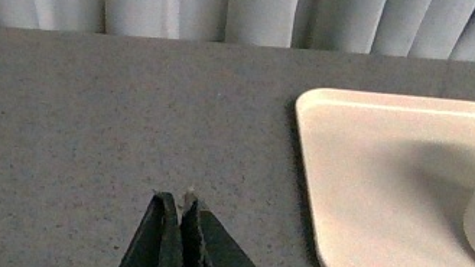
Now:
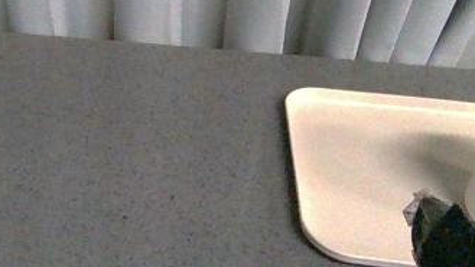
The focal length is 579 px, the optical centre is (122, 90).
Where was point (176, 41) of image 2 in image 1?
[174, 33]
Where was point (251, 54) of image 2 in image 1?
[256, 48]
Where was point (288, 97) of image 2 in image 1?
[298, 100]
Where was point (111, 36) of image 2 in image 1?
[102, 28]
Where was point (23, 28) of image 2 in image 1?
[6, 20]
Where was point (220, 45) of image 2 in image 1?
[221, 36]
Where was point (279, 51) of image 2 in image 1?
[286, 44]
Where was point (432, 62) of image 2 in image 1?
[455, 56]
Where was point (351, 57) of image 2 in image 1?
[366, 50]
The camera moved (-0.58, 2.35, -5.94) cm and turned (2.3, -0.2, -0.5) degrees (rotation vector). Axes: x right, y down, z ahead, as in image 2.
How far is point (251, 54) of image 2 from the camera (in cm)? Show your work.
Same point in image 1: (256, 48)
Lens distortion: small
With the camera's turn undone = (256, 48) rotated by (-2.3, 0.2, 0.5) degrees = (258, 72)
Disparity in y = 72 − 54 = 18 px
Pixels from centre = 72 − 90 = -18 px
Depth = (focal length × move down − pixels from centre × move ahead) ÷ disparity = (579 × 2.35 − (-18) × (-5.94)) ÷ 18 = (1360.65 − 106.92) ÷ 18 = 1253.73 ÷ 18 = 69.7 cm
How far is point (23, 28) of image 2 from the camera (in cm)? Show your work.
Same point in image 1: (6, 20)
Lens distortion: small
With the camera's turn undone = (6, 20) rotated by (-2.3, 0.2, 0.5) degrees = (9, 43)
Disparity in y = 43 − 28 = 15 px
Pixels from centre = 43 − 90 = -47 px
Depth = (focal length × move down − pixels from centre × move ahead) ÷ disparity = (579 × 2.35 − (-47) × (-5.94)) ÷ 15 = (1360.65 − 279.18) ÷ 15 = 1081.47 ÷ 15 = 72.1 cm
